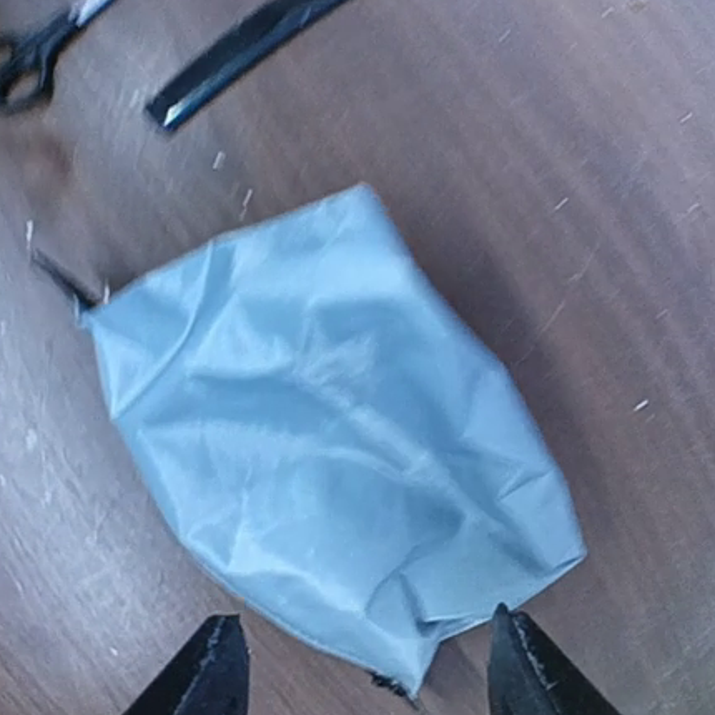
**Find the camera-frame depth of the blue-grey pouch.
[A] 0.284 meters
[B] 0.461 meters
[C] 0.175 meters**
C

